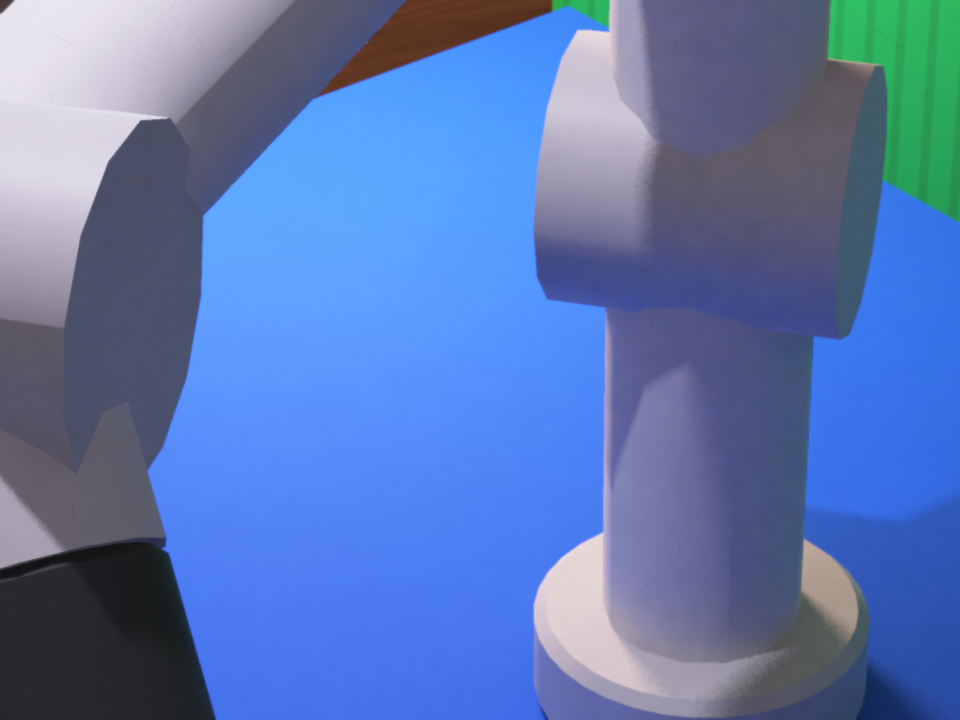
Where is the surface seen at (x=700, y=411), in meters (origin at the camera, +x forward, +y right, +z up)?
(1.067, 0.069, -0.016)

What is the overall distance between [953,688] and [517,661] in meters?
0.15

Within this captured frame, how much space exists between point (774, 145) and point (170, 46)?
0.29 metres

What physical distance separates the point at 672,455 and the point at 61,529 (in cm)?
38.9

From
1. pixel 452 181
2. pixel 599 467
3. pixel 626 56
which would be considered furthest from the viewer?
pixel 452 181

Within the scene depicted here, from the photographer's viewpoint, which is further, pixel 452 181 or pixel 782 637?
pixel 452 181

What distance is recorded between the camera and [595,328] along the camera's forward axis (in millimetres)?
1362

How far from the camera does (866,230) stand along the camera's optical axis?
106.8cm

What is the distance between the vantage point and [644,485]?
1091 millimetres

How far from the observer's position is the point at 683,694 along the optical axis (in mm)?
1106

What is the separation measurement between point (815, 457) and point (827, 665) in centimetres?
17.7

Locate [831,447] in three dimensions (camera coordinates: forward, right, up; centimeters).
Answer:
(128.9, 13.3, -3.3)

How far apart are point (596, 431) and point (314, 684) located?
18.5 centimetres

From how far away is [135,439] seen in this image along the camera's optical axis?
74.8cm

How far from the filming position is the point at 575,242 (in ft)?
3.39

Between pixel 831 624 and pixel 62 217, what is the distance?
0.49 meters

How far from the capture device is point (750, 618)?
1.11 m

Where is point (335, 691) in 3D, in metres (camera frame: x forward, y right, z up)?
(1.166, -0.050, -0.114)

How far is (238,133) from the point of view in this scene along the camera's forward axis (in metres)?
0.78

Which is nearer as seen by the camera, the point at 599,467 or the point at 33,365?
the point at 33,365

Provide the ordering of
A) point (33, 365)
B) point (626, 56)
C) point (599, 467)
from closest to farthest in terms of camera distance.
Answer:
point (33, 365)
point (626, 56)
point (599, 467)

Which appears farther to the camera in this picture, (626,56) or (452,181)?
(452,181)

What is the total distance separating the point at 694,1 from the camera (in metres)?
0.99
